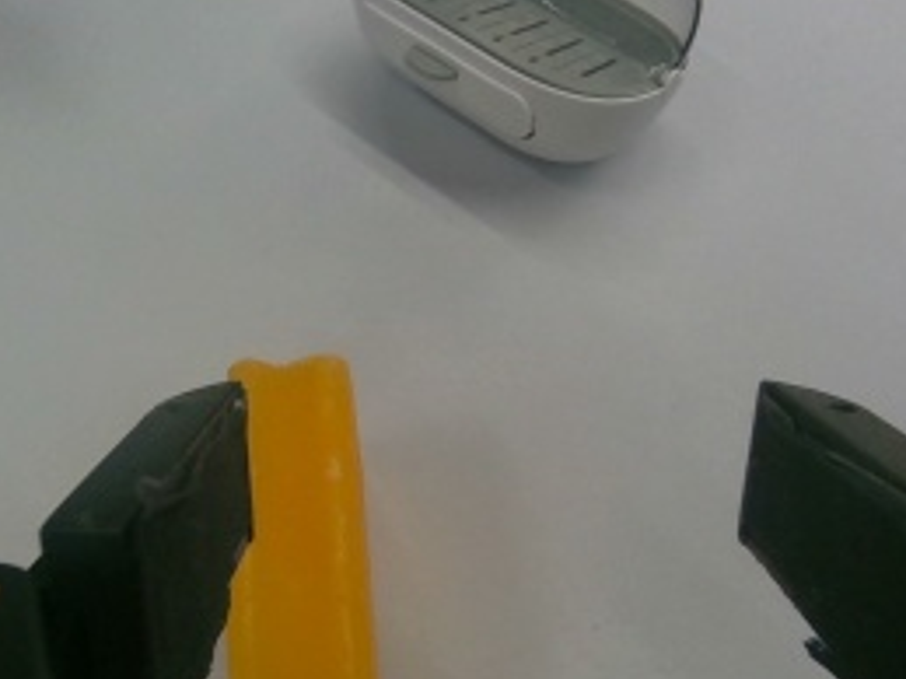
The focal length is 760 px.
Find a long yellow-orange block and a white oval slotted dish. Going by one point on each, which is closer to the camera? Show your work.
Long yellow-orange block: pixel (295, 582), depth ≈ 17.7 cm
White oval slotted dish: pixel (533, 50), depth ≈ 27.4 cm
Depths: 17.7 < 27.4
Closer to the camera: long yellow-orange block
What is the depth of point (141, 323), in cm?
26.4
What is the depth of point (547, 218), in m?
0.288
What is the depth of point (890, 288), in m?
0.277
